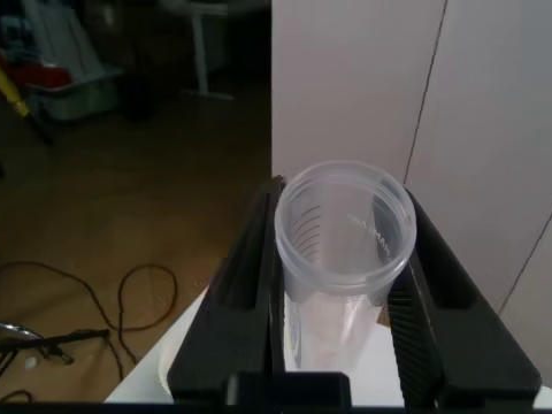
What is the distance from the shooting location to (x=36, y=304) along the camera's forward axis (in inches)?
57.15

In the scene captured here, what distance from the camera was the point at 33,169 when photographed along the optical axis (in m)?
2.269

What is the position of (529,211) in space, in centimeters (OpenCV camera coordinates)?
(70.1, 1.1, 98.5)

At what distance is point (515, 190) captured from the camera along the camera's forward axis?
97.2cm

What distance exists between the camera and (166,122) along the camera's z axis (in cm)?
279.3

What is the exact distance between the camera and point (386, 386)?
368mm

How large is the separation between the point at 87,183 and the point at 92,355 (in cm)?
119.3

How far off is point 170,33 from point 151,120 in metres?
0.793

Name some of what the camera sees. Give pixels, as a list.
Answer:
- clear graduated tube (344, 230)

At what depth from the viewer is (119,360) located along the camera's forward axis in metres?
1.229

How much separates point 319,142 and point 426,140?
296mm

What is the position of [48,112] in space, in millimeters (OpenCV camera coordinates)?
(-1659, -695, 2784)

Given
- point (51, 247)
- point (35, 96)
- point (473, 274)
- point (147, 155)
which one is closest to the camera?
point (473, 274)

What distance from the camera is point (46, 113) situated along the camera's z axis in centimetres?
281.4

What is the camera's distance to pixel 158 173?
223.2 cm

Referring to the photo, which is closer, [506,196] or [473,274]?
[506,196]

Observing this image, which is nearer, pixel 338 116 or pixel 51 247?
pixel 338 116

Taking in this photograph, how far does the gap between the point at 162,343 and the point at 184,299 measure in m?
1.083
